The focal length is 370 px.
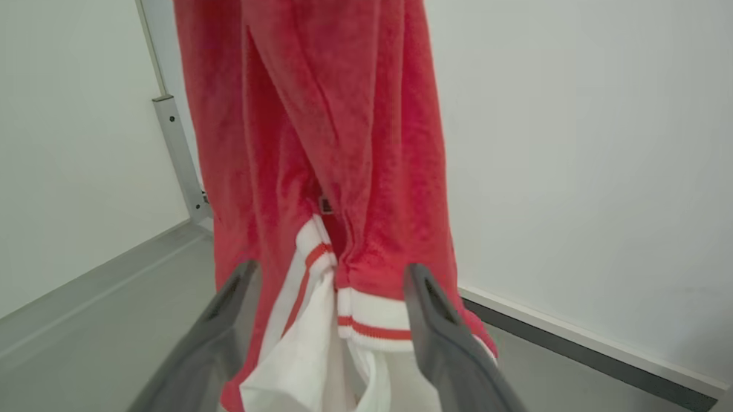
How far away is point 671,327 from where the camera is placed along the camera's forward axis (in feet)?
1.800

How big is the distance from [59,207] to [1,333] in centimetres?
24.5

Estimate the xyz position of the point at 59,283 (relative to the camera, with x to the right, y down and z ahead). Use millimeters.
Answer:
(-584, 144, 619)

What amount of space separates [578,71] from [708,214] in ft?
0.788

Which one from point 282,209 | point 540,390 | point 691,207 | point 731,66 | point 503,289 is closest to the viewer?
point 282,209

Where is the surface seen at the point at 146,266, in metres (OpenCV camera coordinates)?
(-0.502, 0.134, 0.774)

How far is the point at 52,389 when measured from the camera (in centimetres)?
50.4

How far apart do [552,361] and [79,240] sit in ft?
2.900

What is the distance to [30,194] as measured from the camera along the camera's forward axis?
22.10 inches

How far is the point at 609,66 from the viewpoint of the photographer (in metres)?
0.466

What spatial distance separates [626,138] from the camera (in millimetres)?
487

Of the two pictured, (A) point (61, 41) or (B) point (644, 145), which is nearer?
(B) point (644, 145)

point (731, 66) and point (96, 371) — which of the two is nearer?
point (731, 66)

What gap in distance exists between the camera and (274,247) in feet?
0.449

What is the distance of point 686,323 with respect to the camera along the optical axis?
0.535 meters

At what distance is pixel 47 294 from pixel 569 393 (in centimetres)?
92.3

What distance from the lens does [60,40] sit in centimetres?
56.9

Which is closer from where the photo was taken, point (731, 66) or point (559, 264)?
point (731, 66)

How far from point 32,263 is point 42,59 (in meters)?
0.345

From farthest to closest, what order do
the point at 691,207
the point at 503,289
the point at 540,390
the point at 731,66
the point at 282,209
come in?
the point at 503,289
the point at 540,390
the point at 691,207
the point at 731,66
the point at 282,209

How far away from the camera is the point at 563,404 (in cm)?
53.0

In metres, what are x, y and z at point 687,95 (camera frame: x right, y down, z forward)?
(0.359, -0.124, 0.435)

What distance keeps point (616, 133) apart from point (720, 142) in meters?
0.105
